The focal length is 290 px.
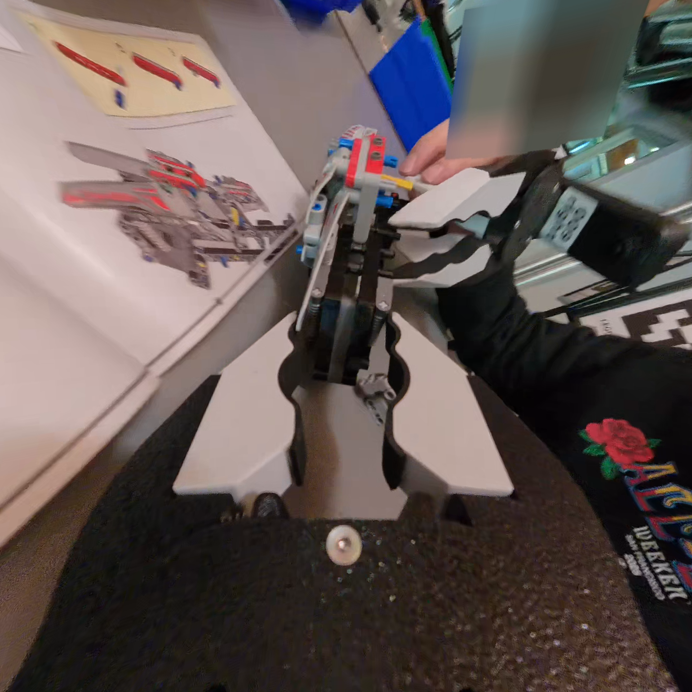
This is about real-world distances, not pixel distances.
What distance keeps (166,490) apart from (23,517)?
0.117 ft

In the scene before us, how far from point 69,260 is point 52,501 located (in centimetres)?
7.3

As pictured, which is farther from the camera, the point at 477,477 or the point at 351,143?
the point at 351,143

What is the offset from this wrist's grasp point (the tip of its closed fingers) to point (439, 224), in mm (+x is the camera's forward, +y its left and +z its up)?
(8, -52, 52)

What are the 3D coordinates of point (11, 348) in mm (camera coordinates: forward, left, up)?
(69, 80, -1)

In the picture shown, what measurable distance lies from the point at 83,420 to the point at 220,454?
3.9 centimetres

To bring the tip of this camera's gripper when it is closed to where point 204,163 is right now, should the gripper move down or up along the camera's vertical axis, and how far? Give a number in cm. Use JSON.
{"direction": "up", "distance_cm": 8.7}

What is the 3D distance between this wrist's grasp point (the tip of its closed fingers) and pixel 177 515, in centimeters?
11.2

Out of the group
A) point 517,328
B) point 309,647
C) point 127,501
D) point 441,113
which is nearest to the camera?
point 309,647

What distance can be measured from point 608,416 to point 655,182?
4.427m

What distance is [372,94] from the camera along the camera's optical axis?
1.660 ft

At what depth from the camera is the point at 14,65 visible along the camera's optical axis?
0.337 feet

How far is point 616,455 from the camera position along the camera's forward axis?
0.953ft

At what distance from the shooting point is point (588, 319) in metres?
0.700

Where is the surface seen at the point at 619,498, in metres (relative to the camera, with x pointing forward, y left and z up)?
(0.275, -0.260, -0.145)

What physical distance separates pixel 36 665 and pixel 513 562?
72 millimetres

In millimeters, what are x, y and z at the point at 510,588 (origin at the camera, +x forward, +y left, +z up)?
(45, -26, -38)

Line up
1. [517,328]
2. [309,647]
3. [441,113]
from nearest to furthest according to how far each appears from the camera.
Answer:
[309,647] < [517,328] < [441,113]

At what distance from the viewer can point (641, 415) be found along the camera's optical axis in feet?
0.980

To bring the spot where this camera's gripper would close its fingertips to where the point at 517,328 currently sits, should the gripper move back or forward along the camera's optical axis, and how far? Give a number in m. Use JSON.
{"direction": "forward", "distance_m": 0.250}

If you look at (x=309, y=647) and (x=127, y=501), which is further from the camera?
(x=127, y=501)

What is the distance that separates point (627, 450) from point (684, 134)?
4.735m

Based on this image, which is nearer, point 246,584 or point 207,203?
point 246,584

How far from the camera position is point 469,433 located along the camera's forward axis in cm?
7.5

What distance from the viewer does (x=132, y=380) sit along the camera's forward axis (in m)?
0.089

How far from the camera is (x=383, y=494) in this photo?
205 mm

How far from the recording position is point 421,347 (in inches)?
4.26
